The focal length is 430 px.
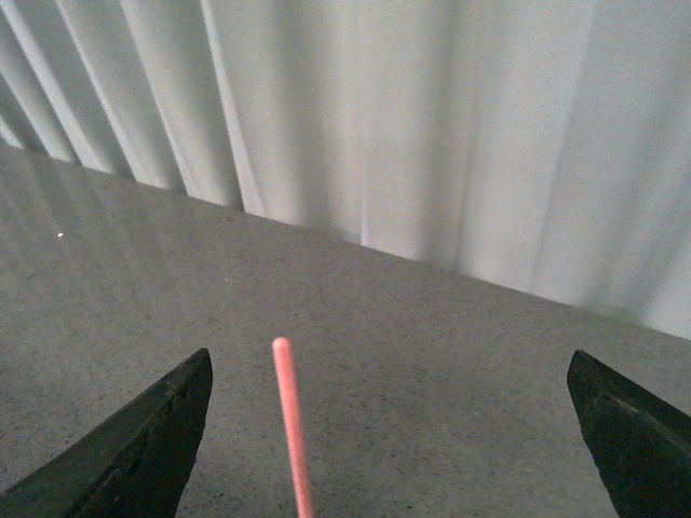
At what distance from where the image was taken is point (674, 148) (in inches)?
14.82

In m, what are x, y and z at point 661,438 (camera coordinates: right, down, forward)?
(0.054, 0.030, 0.073)

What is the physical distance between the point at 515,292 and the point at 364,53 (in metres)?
0.311

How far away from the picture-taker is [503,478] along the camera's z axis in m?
0.340

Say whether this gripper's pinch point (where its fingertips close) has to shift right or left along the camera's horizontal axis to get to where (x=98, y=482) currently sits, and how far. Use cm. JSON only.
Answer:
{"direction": "left", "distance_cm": 4.3}

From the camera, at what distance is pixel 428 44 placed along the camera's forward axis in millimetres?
400

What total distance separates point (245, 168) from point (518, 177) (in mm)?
366

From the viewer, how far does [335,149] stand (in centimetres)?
57.0

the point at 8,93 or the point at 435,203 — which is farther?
the point at 8,93

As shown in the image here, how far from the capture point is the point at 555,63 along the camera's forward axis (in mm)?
342

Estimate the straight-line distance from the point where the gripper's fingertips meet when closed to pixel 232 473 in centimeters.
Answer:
31.8

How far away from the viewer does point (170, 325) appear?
49.6cm

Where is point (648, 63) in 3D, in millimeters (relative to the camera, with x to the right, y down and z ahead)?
(229, -153, 323)

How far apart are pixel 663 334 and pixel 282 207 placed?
49.0cm

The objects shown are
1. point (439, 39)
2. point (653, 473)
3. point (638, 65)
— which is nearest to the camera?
point (653, 473)

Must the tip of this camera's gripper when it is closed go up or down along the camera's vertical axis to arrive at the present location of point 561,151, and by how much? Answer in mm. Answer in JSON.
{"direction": "up", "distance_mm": 123}

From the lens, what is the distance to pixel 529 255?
0.469 metres

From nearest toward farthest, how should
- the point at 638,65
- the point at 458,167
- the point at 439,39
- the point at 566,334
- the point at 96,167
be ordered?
the point at 638,65
the point at 439,39
the point at 566,334
the point at 458,167
the point at 96,167

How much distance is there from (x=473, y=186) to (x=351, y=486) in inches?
13.18

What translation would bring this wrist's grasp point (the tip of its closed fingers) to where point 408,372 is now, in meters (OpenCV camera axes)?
(0.054, 0.084, 0.323)

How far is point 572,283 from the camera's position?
0.475m

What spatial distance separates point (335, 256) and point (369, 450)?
272 millimetres

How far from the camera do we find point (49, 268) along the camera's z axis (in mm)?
596

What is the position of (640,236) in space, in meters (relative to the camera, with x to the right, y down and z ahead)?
(0.302, -0.028, 0.437)

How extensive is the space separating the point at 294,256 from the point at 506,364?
0.299 metres

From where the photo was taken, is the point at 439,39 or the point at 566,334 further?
the point at 566,334
